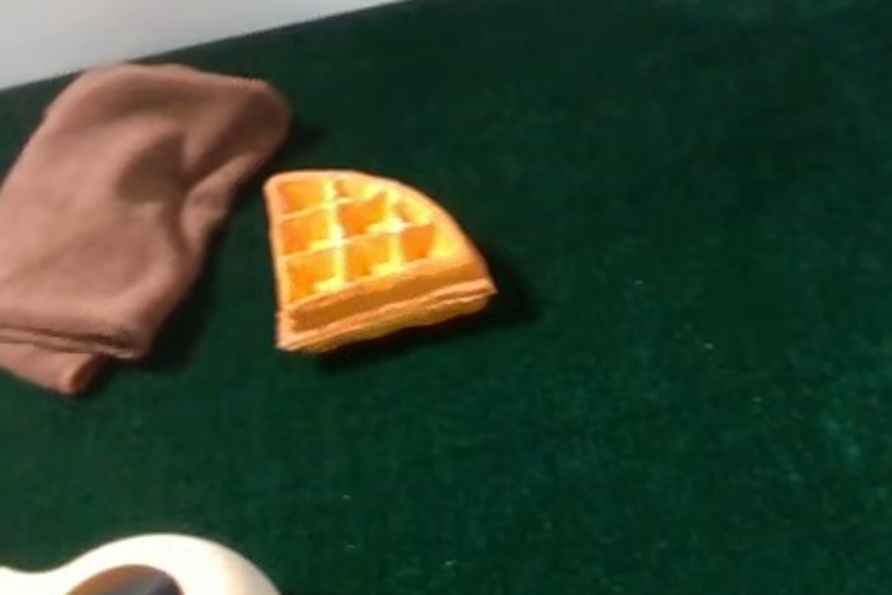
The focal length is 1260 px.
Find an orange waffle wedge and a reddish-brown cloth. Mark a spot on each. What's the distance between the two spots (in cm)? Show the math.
Orange waffle wedge: at (371, 259), depth ≈ 50.0 cm
Reddish-brown cloth: at (117, 192), depth ≈ 53.7 cm
Gap in the image plane ≈ 11.8 cm
Depth gap = 53.7 − 50.0 = 3.7 cm
Straight-line distance = √(gap in the image plane² + depth gap²) = √(11.8² + 3.7²) = 12.4 cm
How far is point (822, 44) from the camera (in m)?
0.587
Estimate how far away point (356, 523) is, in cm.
46.0
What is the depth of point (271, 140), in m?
0.587
